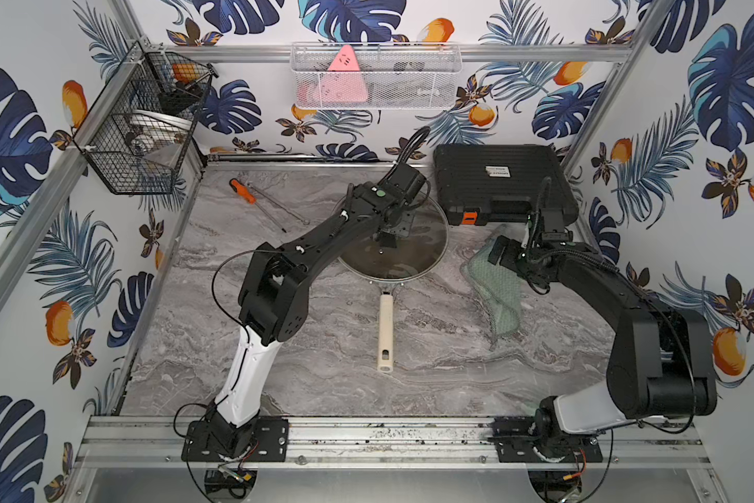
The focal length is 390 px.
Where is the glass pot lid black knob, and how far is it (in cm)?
(419, 249), 100.0 cm
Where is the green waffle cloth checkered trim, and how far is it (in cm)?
(500, 290), 94.4 cm
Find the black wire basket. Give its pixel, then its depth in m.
(135, 138), 0.851 m
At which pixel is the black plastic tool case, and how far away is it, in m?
(486, 183), 1.113 m
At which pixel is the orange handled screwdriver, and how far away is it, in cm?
(235, 184), 116.0 cm
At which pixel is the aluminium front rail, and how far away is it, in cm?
(108, 439), 77.5 cm
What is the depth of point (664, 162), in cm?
85.9
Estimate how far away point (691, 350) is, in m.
0.453
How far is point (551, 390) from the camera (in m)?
0.827
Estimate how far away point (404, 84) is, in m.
0.970
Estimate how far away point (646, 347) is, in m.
0.453
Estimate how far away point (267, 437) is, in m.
0.757
